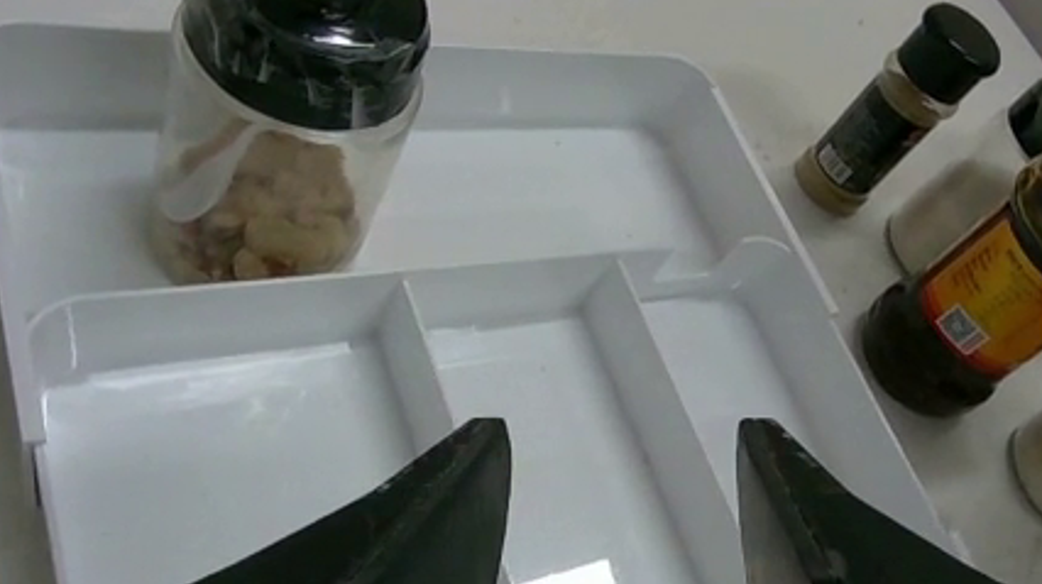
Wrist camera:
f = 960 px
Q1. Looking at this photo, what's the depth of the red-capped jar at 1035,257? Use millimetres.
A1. Around 356 mm.

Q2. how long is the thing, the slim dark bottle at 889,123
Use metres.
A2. around 0.112 m

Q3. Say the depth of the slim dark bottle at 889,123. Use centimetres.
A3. The depth is 43.7 cm.

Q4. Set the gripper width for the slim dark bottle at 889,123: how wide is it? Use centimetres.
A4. My estimate is 3.5 cm.

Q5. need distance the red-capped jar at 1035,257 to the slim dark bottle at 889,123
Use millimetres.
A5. Roughly 111 mm in a straight line.

